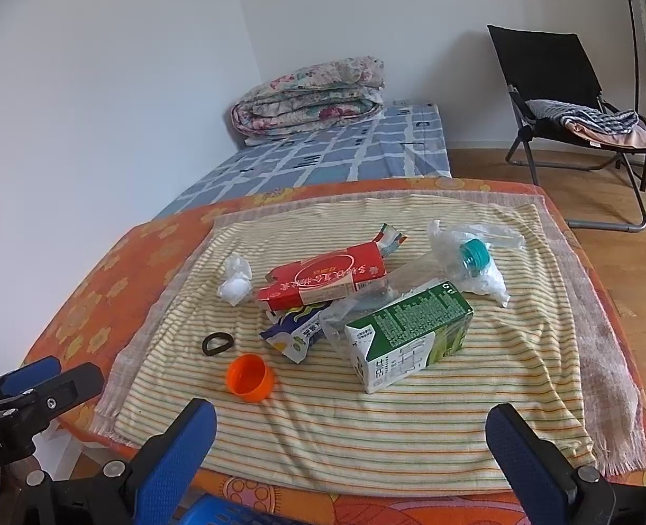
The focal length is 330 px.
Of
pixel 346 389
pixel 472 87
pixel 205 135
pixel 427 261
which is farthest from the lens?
pixel 472 87

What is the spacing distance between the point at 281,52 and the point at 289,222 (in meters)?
1.653

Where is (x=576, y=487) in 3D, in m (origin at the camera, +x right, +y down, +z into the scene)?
(0.062, 0.053, 0.046)

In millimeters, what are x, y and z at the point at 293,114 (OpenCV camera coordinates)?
(-151, -717, 1456)

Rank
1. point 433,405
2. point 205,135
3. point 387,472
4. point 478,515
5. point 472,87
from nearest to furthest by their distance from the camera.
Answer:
point 478,515
point 387,472
point 433,405
point 205,135
point 472,87

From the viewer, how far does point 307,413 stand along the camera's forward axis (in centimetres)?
28.1

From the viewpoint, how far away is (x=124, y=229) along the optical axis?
0.975 m

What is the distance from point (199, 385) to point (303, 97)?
140.6 cm

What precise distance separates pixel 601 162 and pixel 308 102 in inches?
65.73

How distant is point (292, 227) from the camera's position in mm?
574

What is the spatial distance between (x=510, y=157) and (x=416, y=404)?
1505 mm

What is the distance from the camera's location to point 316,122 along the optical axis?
1453 millimetres

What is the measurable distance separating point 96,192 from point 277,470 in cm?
102.9

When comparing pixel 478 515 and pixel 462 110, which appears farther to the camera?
pixel 462 110

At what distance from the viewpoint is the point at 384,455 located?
232mm

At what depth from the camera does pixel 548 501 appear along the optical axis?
0.049 m

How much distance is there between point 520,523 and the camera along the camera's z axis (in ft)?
0.500

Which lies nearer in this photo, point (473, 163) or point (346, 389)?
point (346, 389)

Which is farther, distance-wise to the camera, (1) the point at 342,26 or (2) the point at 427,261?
(1) the point at 342,26

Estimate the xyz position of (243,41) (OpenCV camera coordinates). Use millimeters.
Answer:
(-504, -1357, 1605)

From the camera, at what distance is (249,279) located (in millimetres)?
431

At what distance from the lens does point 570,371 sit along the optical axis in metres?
0.229

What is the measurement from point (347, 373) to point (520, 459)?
0.806ft
